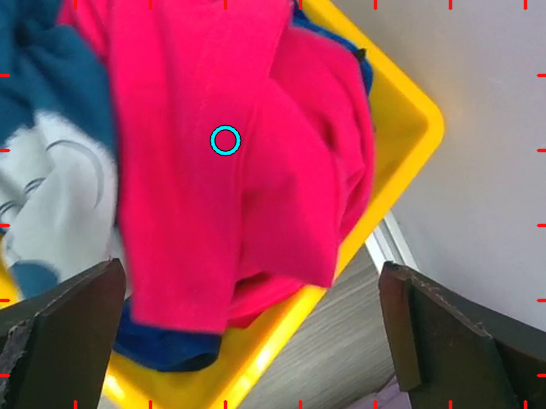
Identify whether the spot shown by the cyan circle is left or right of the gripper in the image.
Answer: Left
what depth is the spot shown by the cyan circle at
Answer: 7.2 in
